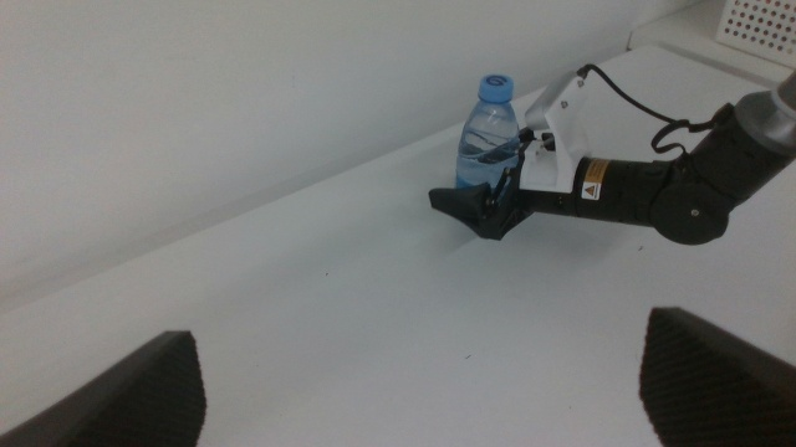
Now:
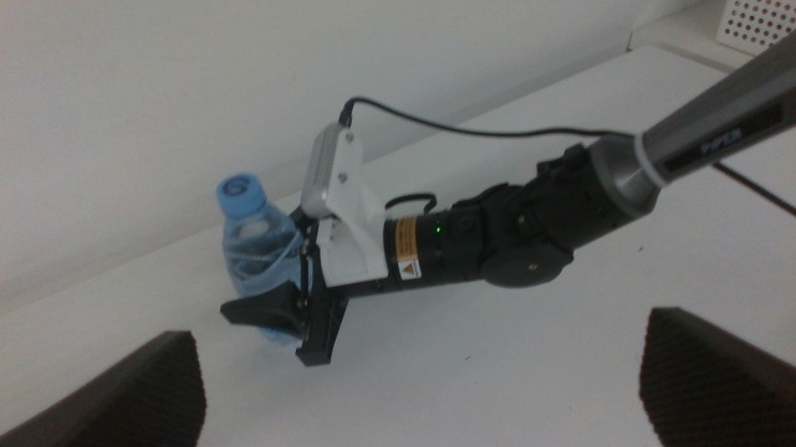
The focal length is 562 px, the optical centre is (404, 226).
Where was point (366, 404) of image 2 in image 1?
[367, 403]
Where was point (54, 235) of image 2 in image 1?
[54, 235]
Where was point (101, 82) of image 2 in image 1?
[101, 82]
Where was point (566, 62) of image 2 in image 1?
[566, 62]
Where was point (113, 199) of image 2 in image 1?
[114, 199]
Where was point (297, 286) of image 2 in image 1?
moved
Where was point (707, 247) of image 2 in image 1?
[707, 246]
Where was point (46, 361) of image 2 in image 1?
[47, 362]
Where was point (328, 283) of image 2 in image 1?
moved
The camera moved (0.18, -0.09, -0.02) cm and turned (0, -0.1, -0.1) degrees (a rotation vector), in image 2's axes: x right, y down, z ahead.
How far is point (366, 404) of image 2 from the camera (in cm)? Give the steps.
Match in image 1: (367, 403)
Lens distortion: small
With the camera's turn undone = (367, 403) rotated by (0, 0.1, 0.1) degrees = (368, 403)
Parallax in x = 368 - 366 = 2 px, too small to triangulate
Depth: about 47.0 cm
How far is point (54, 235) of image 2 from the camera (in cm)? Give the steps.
Match in image 1: (54, 235)
Lens distortion: small
With the camera's turn undone = (54, 235) rotated by (0, 0.1, 0.1) degrees = (55, 234)
Parallax in x = 55 - 54 = 1 px, too small to triangulate
Depth: about 58.6 cm
